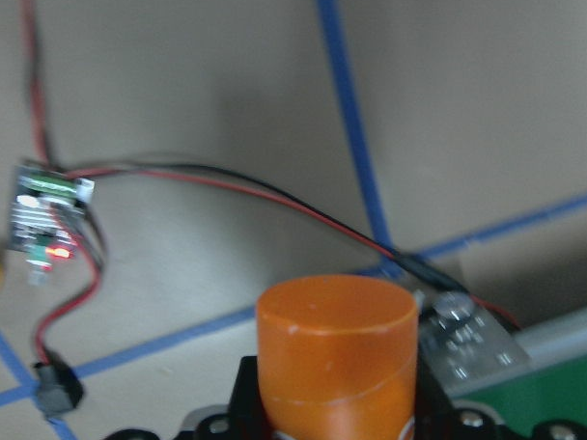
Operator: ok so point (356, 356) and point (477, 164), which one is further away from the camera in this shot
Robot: Point (477, 164)
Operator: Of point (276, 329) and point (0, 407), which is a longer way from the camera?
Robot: Point (0, 407)
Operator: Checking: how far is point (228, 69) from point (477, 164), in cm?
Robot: 15.2 centimetres
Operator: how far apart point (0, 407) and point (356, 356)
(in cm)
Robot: 28.8 centimetres
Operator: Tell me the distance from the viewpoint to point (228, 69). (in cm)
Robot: 23.2 centimetres
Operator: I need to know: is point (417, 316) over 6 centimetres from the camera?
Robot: Yep
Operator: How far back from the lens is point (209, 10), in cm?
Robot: 22.1 centimetres
